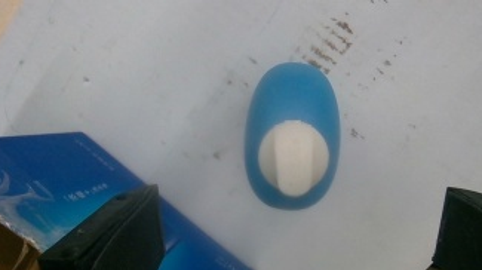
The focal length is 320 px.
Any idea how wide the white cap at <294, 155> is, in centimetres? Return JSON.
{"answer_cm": 3.2}
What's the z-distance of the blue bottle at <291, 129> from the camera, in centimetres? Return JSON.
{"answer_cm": 14.7}
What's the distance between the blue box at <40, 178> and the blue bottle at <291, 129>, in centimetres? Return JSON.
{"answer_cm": 20.1}
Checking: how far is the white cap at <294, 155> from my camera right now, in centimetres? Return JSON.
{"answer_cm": 14.3}
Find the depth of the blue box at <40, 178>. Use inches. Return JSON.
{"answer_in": 9.3}
